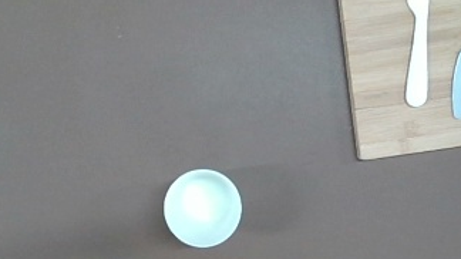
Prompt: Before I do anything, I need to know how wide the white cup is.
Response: 76 millimeters

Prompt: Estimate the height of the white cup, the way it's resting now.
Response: 71 millimeters

